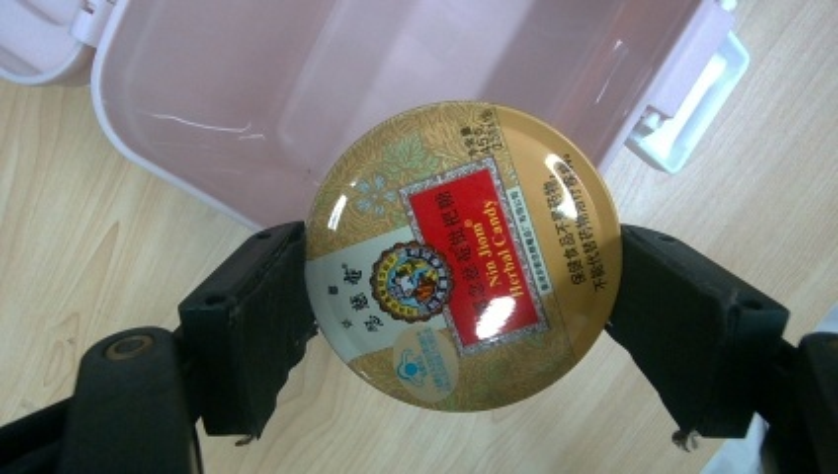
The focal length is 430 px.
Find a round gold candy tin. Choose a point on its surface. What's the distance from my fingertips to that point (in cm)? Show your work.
Where the fingertips would meet: at (455, 265), depth ≈ 11.4 cm
Round gold candy tin: at (463, 237), depth ≈ 9.0 cm
Ahead = object depth − fingertip depth = 9.0 − 11.4 = -2.4 cm
Right of the fingertips ≈ 0.0 cm
Down from the fingertips ≈ -0.7 cm
Total distance = √(ahead² + right² + down²) = √((-2.4)² + 0.0² + (-0.7)²) = 2.5 cm
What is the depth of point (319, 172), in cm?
26.3
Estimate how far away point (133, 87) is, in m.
0.144
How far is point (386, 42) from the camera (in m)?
0.250
